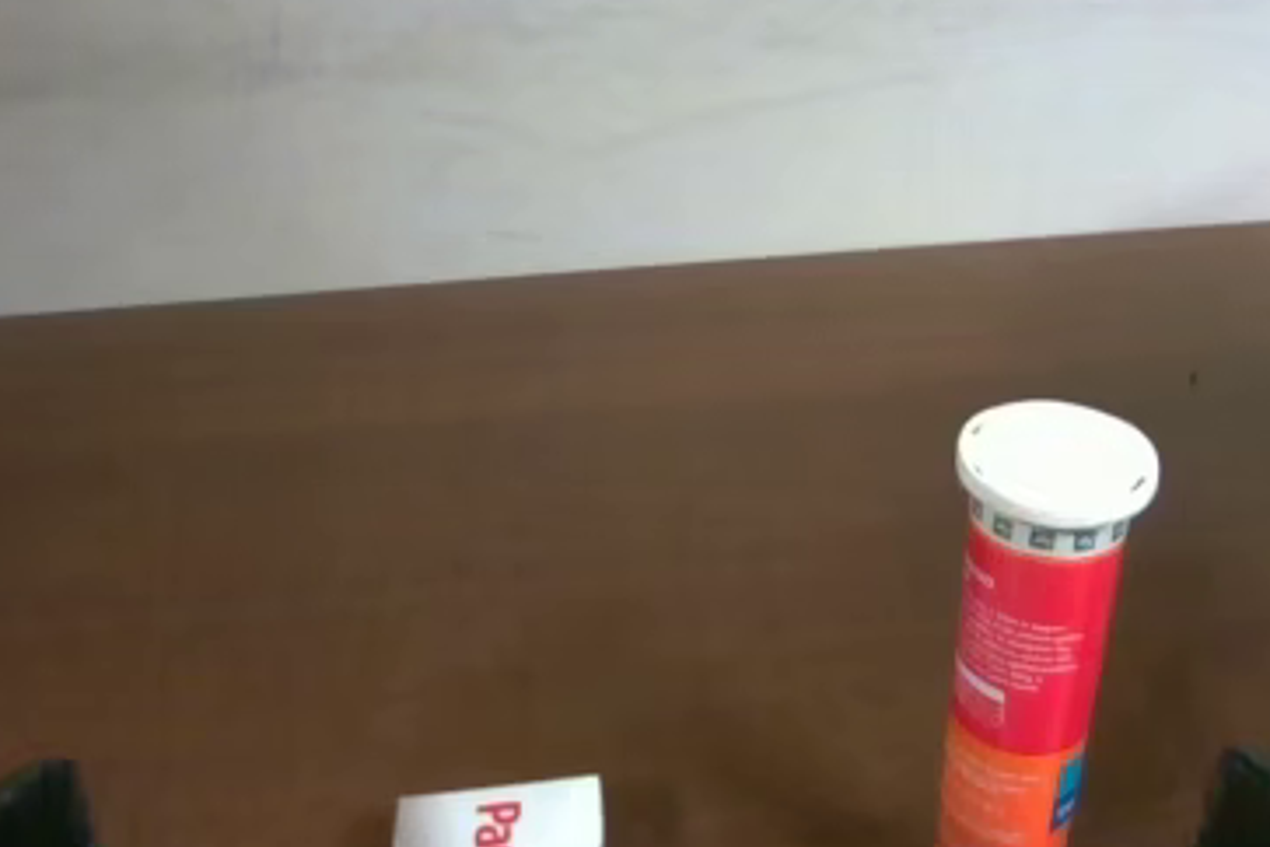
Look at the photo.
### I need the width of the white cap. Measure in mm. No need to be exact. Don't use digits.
Thirty-four millimetres

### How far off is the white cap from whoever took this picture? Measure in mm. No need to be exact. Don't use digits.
Two hundred millimetres

